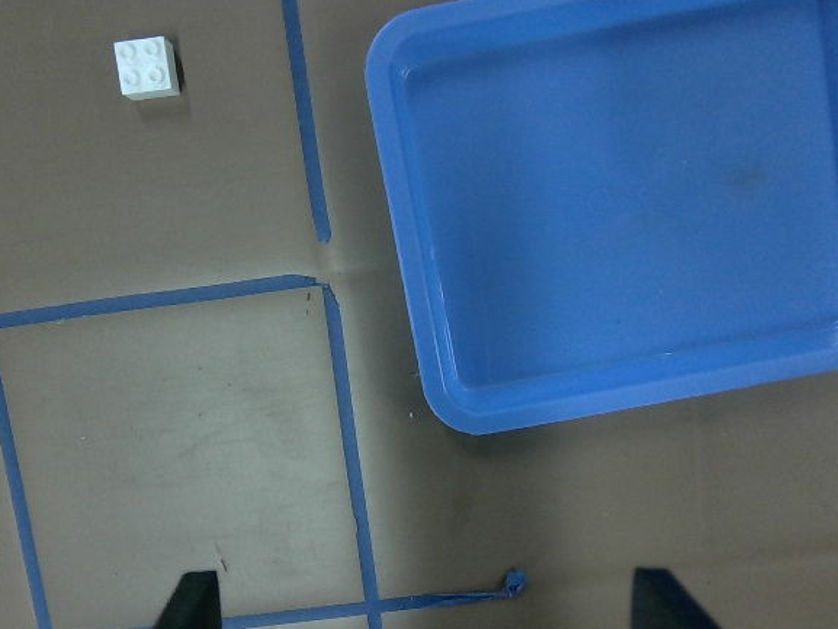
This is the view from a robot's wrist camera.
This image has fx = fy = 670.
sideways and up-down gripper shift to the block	left: 0.16 m, up: 0.19 m
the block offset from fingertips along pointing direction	0.28 m
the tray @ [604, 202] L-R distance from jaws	right: 0.14 m
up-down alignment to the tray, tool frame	up: 0.11 m
